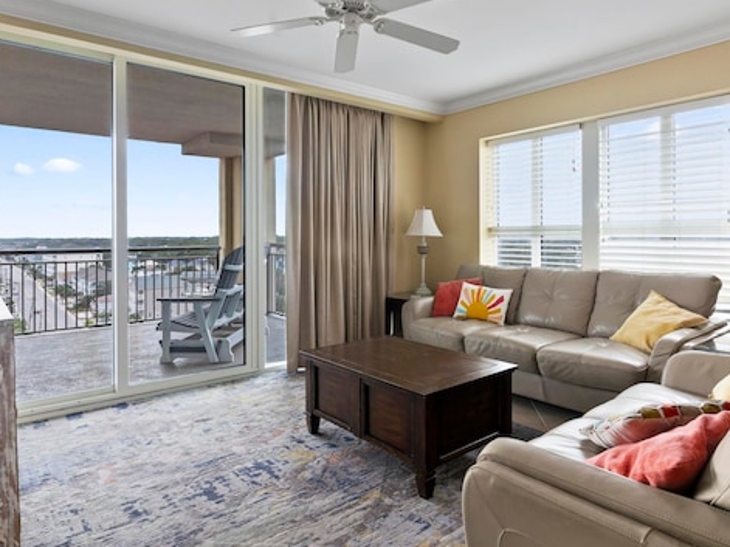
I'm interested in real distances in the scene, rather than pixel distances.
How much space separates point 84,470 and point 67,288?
89.2 inches

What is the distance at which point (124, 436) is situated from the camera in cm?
310

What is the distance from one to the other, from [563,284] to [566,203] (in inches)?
31.1

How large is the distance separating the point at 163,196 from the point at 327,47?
5.34 feet

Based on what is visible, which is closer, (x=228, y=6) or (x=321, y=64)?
(x=228, y=6)

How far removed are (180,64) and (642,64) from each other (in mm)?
3319

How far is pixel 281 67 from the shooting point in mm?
4092

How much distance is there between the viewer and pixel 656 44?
137 inches

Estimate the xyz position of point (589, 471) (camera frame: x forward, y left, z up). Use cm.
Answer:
(109, -49, -43)

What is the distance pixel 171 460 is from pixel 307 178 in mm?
2565

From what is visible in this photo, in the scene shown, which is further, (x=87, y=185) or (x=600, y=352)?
(x=87, y=185)

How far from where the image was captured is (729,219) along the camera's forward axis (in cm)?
331

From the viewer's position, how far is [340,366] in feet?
9.07

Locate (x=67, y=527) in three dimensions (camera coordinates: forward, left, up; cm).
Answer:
(216, 119, -103)

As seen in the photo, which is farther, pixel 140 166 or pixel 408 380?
pixel 140 166

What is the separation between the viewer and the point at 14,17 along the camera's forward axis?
3.06m

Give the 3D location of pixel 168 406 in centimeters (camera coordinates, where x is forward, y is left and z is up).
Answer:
(361, 134, -91)

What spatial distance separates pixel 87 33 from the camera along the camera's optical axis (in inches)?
129

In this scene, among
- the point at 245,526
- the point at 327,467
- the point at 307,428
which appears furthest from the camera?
the point at 307,428

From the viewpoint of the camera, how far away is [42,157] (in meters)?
3.53

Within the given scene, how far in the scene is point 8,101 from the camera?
3.45 m

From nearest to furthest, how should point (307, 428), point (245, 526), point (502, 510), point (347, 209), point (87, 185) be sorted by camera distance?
point (502, 510) < point (245, 526) < point (307, 428) < point (87, 185) < point (347, 209)

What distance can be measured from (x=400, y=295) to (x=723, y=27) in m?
3.19
